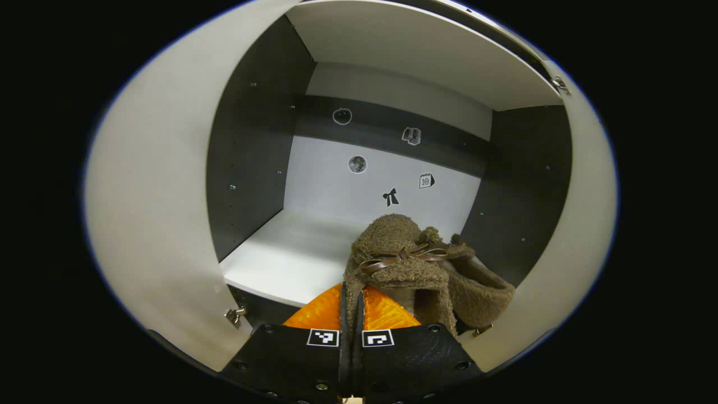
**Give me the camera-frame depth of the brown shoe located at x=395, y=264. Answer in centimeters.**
12.8 centimeters.

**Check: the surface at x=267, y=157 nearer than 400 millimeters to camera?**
Yes.

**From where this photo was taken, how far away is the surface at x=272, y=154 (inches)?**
11.5 inches.

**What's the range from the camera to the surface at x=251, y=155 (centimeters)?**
21.8 centimeters.

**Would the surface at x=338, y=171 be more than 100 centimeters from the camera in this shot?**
No.

